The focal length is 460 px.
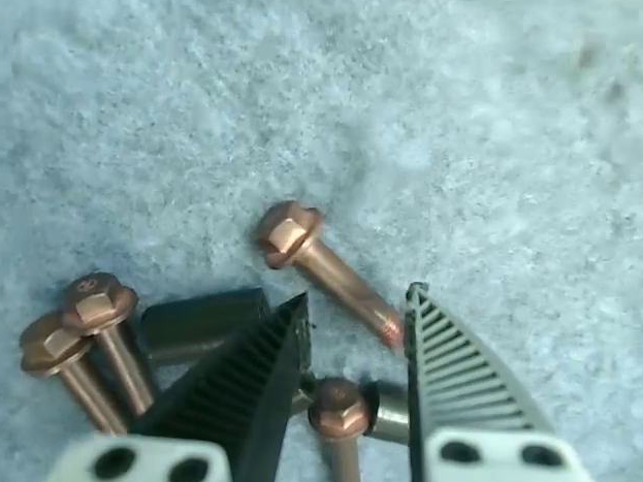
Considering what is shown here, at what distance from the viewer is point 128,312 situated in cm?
12.9

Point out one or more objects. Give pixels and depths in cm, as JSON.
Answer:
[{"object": "sleeve", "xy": [202, 321], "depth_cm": 12.9}]

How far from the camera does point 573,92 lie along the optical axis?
0.128m

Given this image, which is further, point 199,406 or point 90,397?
point 90,397

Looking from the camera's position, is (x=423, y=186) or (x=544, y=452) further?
(x=423, y=186)

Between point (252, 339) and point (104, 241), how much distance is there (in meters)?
0.053

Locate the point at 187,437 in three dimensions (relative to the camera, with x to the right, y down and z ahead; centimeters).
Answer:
(-2.4, 3.5, 8.3)

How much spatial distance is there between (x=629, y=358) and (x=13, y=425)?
0.681 feet

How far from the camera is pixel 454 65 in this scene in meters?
0.122

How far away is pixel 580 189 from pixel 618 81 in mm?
31

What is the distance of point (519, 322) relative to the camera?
0.152 metres

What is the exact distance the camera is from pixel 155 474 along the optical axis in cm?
7.1

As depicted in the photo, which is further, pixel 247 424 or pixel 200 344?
pixel 200 344

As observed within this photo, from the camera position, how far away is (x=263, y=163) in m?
0.126

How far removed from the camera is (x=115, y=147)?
0.399 feet

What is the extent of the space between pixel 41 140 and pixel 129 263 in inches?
1.52

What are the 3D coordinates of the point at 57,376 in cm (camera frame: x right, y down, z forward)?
(-7.5, 3.8, 13.3)

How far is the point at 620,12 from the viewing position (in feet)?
0.400
